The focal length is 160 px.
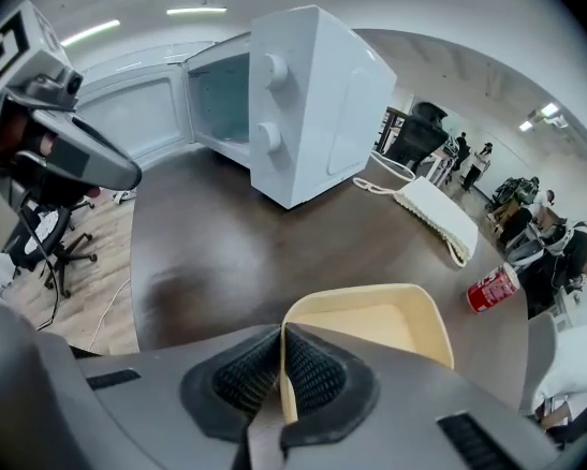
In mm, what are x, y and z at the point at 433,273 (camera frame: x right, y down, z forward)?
(235, 60, 221)

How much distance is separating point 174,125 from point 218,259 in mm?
437

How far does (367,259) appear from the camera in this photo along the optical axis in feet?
0.724

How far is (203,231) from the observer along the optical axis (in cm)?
21.2

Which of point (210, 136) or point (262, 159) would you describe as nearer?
point (262, 159)

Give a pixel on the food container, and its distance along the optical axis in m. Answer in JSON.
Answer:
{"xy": [373, 320], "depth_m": 0.152}

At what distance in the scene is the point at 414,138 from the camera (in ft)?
3.406

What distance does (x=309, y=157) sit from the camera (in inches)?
7.73

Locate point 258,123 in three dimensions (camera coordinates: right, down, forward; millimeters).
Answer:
(-45, -147, 188)

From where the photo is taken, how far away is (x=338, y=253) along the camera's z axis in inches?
8.65

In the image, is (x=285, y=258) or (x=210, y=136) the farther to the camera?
(x=210, y=136)

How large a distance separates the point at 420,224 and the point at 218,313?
0.401 meters

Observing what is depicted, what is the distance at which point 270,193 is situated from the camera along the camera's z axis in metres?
0.247

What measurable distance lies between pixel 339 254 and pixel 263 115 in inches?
8.14

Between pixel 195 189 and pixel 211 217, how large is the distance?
0.095m

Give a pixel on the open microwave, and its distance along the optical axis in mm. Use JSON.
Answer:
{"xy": [308, 102], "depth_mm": 138}

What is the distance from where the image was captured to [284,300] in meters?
0.165

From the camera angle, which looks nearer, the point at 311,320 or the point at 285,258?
the point at 311,320

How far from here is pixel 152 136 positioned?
0.304 meters
